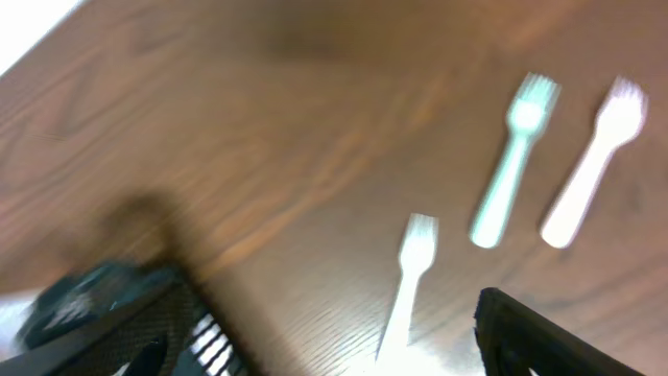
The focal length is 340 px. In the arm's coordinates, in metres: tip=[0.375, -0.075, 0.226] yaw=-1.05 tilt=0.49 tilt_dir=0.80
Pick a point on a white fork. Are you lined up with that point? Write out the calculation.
White fork: pixel (622, 113)
Spot straight below the gripper: (367, 232)
Offset right in the image ≈ 0.228 m
Offset up in the image ≈ 0.109 m
Image right, in the arm's axes = (cos(yaw), sin(yaw)) = (cos(-1.05), sin(-1.05)) = (0.498, -0.867)
Image up, in the arm's axes = (-sin(yaw), cos(yaw)) = (0.867, 0.498)
Move = offset right × image right + offset up × image up = 0.228 × (0.498, -0.867) + 0.109 × (0.867, 0.498) = (0.208, -0.143) m
Target = tip + move = (0.375, -0.075) + (0.208, -0.143) = (0.583, -0.218) m
Length of the move = √(0.208² + (-0.143)²) = 0.252 m
Lined up (within 0.02 m)? 0.252 ≥ 0.02, so no
